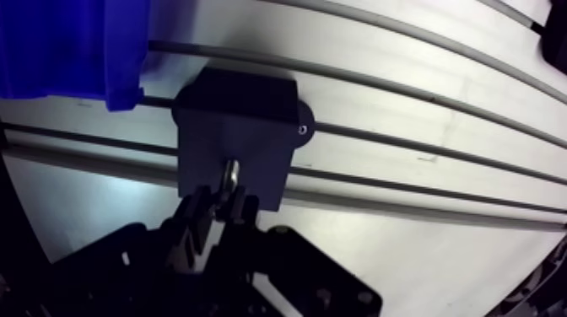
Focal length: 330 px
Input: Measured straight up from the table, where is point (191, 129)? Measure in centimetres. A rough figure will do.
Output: It's 7cm up.
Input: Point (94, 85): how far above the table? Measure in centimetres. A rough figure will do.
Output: Its height is 3cm.
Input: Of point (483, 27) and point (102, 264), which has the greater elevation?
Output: Point (102, 264) is higher.
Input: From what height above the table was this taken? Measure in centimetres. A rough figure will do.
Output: It's 24cm up.
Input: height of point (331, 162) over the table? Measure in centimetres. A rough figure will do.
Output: It's 0cm up.
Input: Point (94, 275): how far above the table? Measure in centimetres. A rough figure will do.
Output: Its height is 18cm.
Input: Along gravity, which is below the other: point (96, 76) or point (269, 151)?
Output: It's point (96, 76).
